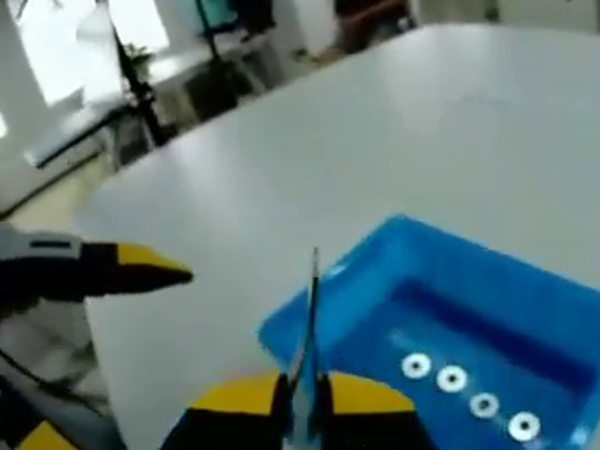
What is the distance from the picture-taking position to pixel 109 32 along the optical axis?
63.2cm

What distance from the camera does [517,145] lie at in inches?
14.14

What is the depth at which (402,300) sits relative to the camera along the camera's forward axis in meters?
0.248

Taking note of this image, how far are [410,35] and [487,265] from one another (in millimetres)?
1007

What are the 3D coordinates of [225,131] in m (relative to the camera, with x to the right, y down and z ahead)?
(-0.140, -0.174, 0.670)

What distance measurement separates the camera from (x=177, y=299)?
321 millimetres

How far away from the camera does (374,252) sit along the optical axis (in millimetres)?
237

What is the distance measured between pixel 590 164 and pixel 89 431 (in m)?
0.500

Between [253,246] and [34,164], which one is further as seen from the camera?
[34,164]

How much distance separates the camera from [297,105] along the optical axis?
67.7 centimetres

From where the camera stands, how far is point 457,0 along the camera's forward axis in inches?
95.33

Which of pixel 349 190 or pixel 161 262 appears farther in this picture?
pixel 349 190

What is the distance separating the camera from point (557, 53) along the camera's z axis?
0.571m

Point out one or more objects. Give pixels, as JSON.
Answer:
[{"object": "tweezers", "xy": [309, 313]}]

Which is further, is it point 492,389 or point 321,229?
point 321,229

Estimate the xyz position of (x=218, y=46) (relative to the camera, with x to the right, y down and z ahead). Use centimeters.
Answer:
(-48.4, -105.3, 197.5)

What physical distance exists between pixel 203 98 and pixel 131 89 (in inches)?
75.16

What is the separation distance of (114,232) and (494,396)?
1.559 ft
